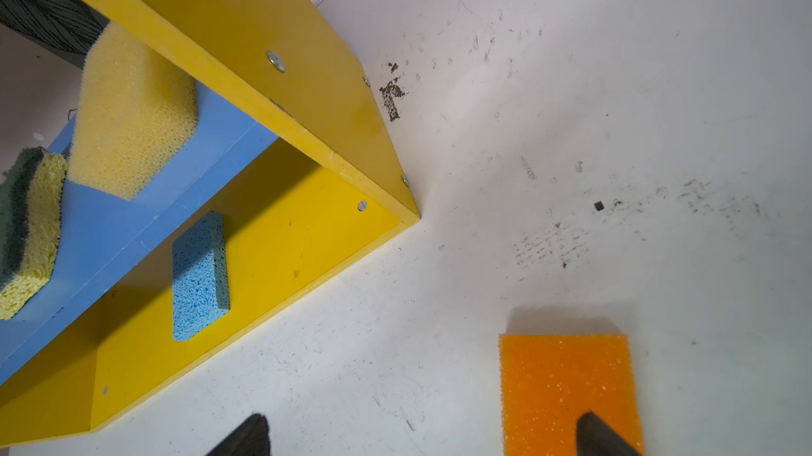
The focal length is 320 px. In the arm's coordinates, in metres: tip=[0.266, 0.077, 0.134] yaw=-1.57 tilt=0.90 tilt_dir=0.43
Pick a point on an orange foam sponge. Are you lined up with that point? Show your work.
Orange foam sponge: pixel (564, 377)
Spot straight below the gripper: (508, 399)
Error right in the picture ≈ 0.032 m
Error up in the picture ≈ 0.012 m
Picture right, in the arm's axes = (cos(yaw), sin(yaw)) = (cos(-1.57), sin(-1.57)) = (0.001, -1.000)
Picture up, in the arm's axes = (-sin(yaw), cos(yaw)) = (1.000, 0.001)
Move = error right × picture right + error up × picture up = 0.032 × (0.001, -1.000) + 0.012 × (1.000, 0.001) = (0.012, -0.032) m
New position = tip + move = (0.266, 0.077) + (0.012, -0.032) = (0.278, 0.045) m
Distance to move = √(0.012² + (-0.032)²) = 0.034 m
Lined up (within 0.02 m)? 0.034 ≥ 0.02, so no
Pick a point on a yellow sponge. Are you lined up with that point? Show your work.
Yellow sponge: pixel (136, 121)
Spot straight below the gripper: (508, 399)
Error right in the picture ≈ -0.135 m
Error up in the picture ≈ 0.120 m
Picture right, in the arm's axes = (cos(yaw), sin(yaw)) = (cos(-1.57), sin(-1.57)) = (0.001, -1.000)
Picture up, in the arm's axes = (-sin(yaw), cos(yaw)) = (1.000, 0.001)
Move = error right × picture right + error up × picture up = -0.135 × (0.001, -1.000) + 0.120 × (1.000, 0.001) = (0.120, 0.135) m
New position = tip + move = (0.266, 0.077) + (0.120, 0.135) = (0.386, 0.212) m
Distance to move = √(0.120² + 0.135²) = 0.181 m
Lined up (within 0.02 m)? 0.181 ≥ 0.02, so no
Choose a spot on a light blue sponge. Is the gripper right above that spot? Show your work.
Light blue sponge: pixel (199, 251)
Spot straight below the gripper: (508, 399)
Error right in the picture ≈ -0.333 m
Error up in the picture ≈ 0.127 m
Picture right, in the arm's axes = (cos(yaw), sin(yaw)) = (cos(-1.57), sin(-1.57)) = (0.001, -1.000)
Picture up, in the arm's axes = (-sin(yaw), cos(yaw)) = (1.000, 0.001)
Move = error right × picture right + error up × picture up = -0.333 × (0.001, -1.000) + 0.127 × (1.000, 0.001) = (0.127, 0.333) m
New position = tip + move = (0.266, 0.077) + (0.127, 0.333) = (0.393, 0.410) m
Distance to move = √(0.127² + 0.333²) = 0.356 m
Lined up (within 0.02 m)? 0.356 ≥ 0.02, so no
